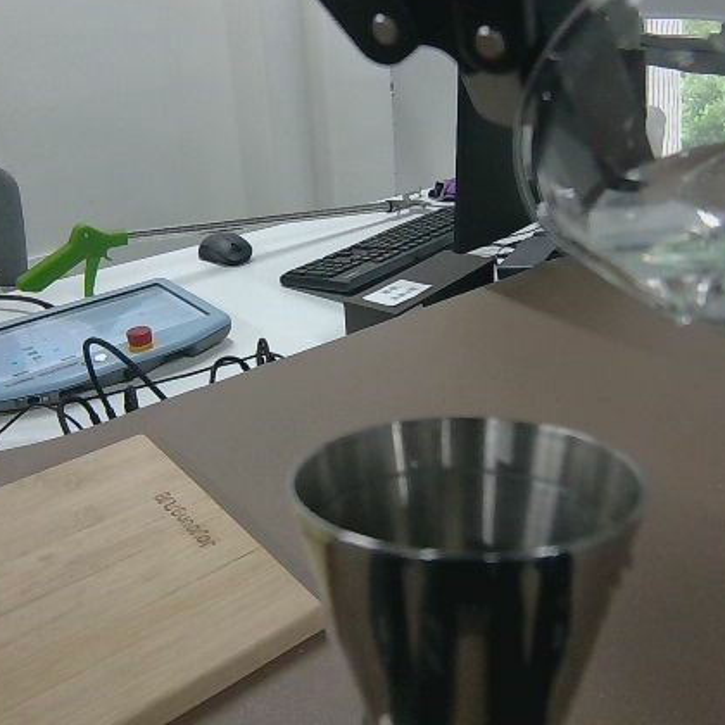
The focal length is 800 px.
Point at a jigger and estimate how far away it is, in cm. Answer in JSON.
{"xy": [468, 539], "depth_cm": 17.5}
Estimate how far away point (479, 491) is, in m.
0.177
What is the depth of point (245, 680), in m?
0.406
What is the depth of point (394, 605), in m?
0.135
